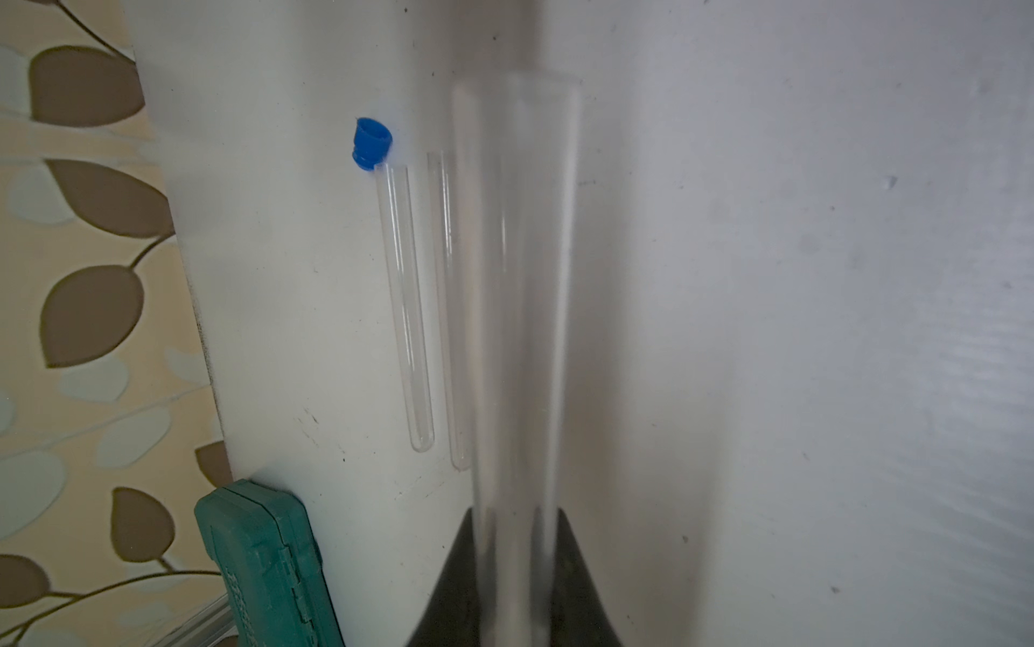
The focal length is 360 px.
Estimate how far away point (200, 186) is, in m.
0.349
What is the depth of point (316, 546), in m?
0.364
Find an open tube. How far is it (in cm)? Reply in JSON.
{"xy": [451, 336], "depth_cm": 18.9}
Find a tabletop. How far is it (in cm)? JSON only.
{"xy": [783, 280], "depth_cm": 10.4}
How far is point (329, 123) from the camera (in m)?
0.211
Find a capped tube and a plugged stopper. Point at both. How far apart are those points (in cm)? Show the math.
Capped tube: at (405, 307), depth ~ 20.5 cm
Plugged stopper: at (371, 143), depth ~ 17.9 cm
Offset in the image plane ~ 7.6 cm
Depth offset = 20.5 - 17.9 = 2.6 cm
Total distance = sqrt(offset in the image plane**2 + depth offset**2) = sqrt(7.6**2 + 2.6**2) = 8.0 cm
